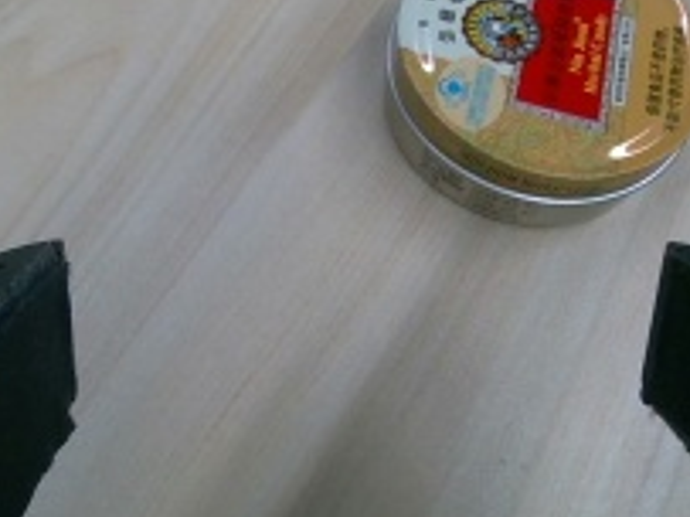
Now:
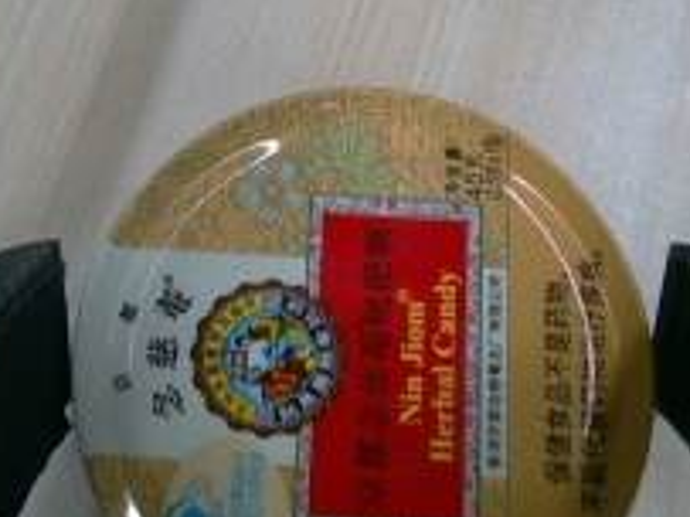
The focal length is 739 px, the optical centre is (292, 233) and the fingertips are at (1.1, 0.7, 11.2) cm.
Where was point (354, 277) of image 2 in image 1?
[552, 6]
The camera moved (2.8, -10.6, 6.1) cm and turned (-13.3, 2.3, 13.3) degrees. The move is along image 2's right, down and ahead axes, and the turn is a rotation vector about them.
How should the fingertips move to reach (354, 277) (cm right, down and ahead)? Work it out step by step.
Same point in image 1: (552, 6)
Lens distortion: small
Corrected for the turn = (552, 6) rotated by (13.3, -2.3, -13.3) degrees = (461, -253)
Parallax in y = -253 − 277 = -530 px
Pixels from centre = -253 − 233 = -486 px
Depth = (focal length × move down − pixels from centre × move ahead) ÷ parallax = (739 × (-10.6) − (-486) × 6.1) ÷ (-530) = (-7833.4 − (-2964.6)) ÷ (-530) = -4868.8 ÷ (-530) = 9.2 cm
Right of the camera = (x − centre x) × depth ÷ focal length = (354 − 292) × 9.2 ÷ 739 = 0.8 cm
Down from the camera = (y − centre y) × depth ÷ focal length = (277 − 233) × 9.2 ÷ 739 = 0.5 cm
Offset = (right, down, depth) − fingertips = (0.8, 0.5, 9.2) − (1.1, 0.7, 11.2) = (-0.3, -0.2, -2.0) cm
If I closed now, would that point be between the fingertips? yes
